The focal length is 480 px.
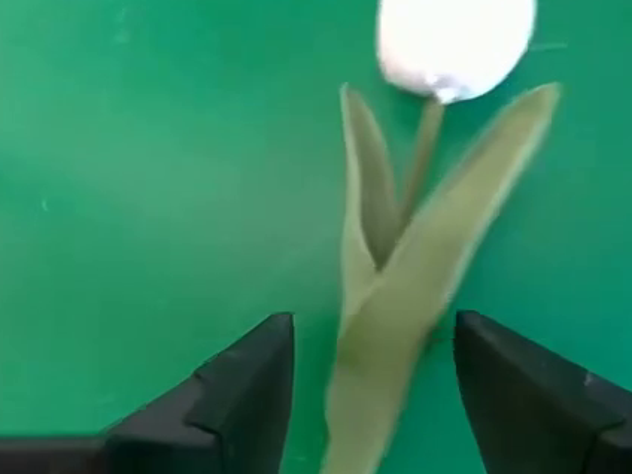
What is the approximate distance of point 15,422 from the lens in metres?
0.150

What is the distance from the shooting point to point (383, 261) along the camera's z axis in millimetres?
120

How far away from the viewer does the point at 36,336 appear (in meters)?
0.153

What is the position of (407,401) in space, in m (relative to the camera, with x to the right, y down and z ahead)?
(0.023, 0.041, 0.118)

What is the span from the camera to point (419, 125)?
0.126 meters

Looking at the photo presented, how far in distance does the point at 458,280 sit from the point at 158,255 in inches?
3.42

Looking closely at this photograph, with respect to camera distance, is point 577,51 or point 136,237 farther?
point 136,237

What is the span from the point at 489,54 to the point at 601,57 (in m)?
0.034

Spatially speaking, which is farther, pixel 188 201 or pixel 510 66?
pixel 188 201

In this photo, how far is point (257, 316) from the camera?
133 mm

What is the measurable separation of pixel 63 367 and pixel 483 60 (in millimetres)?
145

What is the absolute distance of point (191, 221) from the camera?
5.70 inches

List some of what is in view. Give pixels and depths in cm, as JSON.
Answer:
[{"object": "white tulip", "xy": [452, 35], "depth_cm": 10.7}]

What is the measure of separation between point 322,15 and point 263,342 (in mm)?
100

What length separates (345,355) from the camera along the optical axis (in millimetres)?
118

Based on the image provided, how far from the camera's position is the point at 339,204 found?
13.1 centimetres

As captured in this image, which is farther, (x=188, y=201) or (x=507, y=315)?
(x=188, y=201)

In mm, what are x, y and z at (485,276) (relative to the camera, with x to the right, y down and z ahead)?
(42, 10, 118)
